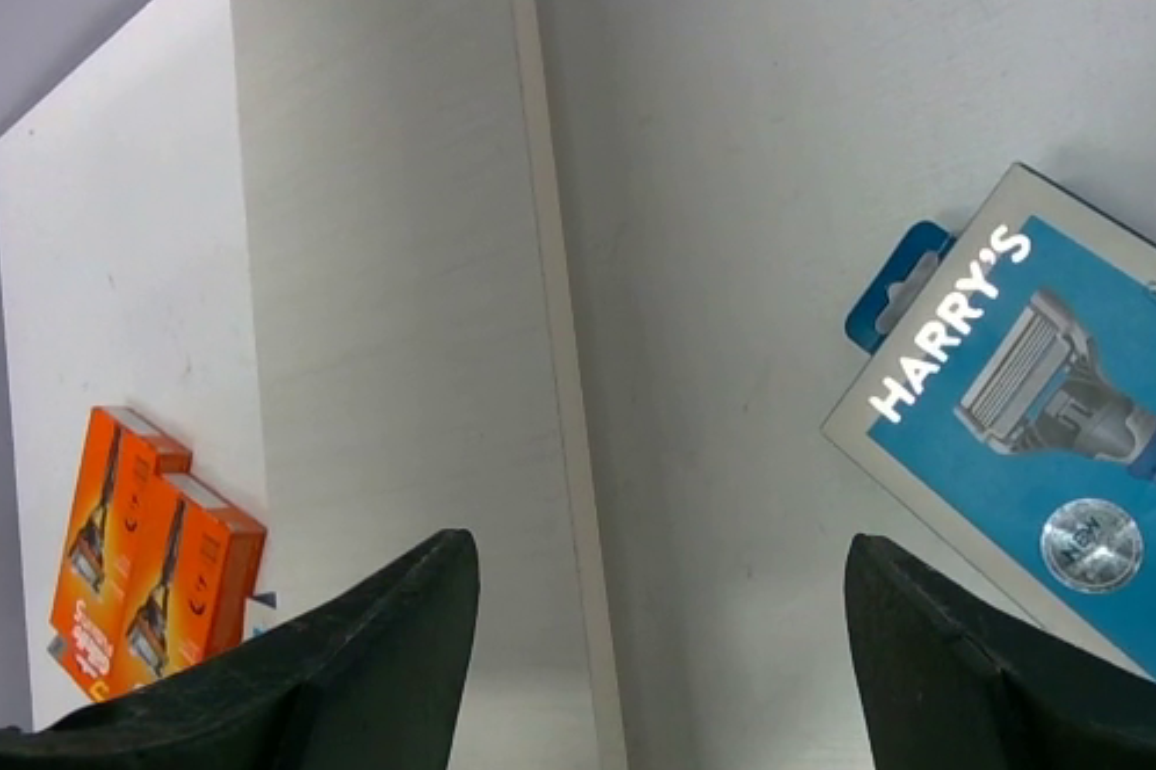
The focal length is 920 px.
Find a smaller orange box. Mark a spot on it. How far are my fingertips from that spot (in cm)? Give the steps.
Where the fingertips would meet: at (643, 536), depth ≈ 14.9 cm
Smaller orange box: at (126, 448), depth ≈ 62.3 cm
Forward = object depth − fingertip depth = 62.3 − 14.9 = 47.4 cm
Right of the fingertips ≈ -36.5 cm
Down from the fingertips ≈ 0.0 cm
Distance = √(forward² + right² + down²) = √(47.4² + (-36.5)² + 0.0²) = 59.8 cm
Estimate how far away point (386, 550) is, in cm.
40.9
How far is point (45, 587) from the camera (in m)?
0.742
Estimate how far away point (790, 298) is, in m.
0.371
